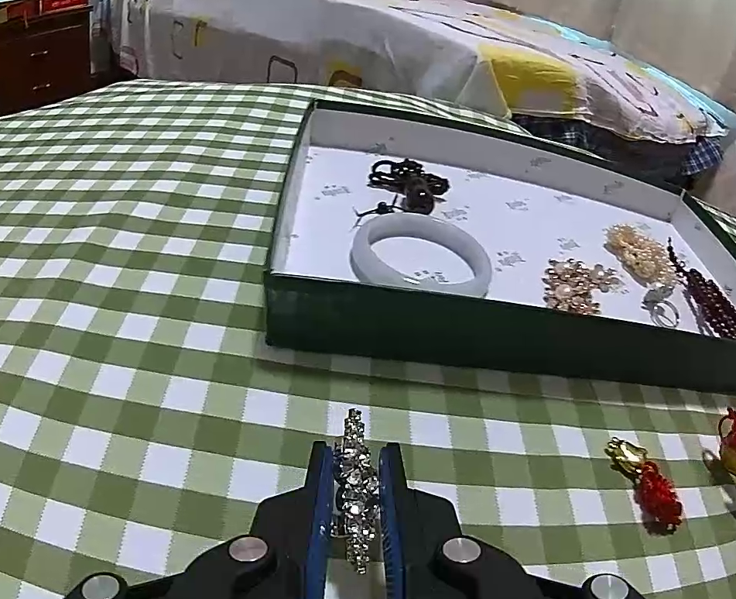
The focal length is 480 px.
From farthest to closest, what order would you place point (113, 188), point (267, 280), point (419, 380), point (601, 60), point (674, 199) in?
point (601, 60) > point (674, 199) > point (113, 188) > point (419, 380) > point (267, 280)

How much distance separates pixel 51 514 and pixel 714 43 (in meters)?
1.923

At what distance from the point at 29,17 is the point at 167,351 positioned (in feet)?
6.563

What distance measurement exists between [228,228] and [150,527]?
15.7cm

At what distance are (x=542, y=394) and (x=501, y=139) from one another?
0.726 ft

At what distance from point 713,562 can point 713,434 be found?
0.240 feet

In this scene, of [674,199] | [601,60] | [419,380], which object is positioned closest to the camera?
[419,380]

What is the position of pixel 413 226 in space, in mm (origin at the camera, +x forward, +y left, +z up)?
(253, -24, 39)

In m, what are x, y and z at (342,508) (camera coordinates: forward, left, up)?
(0.110, 0.006, -0.051)

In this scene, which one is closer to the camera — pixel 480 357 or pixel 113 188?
pixel 480 357

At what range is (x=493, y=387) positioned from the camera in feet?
0.600

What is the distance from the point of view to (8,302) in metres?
0.170

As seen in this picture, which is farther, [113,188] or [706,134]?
[706,134]

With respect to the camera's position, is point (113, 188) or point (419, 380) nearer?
point (419, 380)

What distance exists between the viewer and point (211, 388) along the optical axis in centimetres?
15.9

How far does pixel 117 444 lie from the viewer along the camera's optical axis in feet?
0.440

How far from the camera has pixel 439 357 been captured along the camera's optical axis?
0.184m

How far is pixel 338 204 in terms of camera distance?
0.268 meters

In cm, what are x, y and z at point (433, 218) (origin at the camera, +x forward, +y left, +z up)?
(25.4, -3.5, 4.4)

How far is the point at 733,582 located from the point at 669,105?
4.605ft

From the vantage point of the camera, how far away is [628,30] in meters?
1.427

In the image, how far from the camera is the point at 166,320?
180 mm

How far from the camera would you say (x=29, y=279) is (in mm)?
183
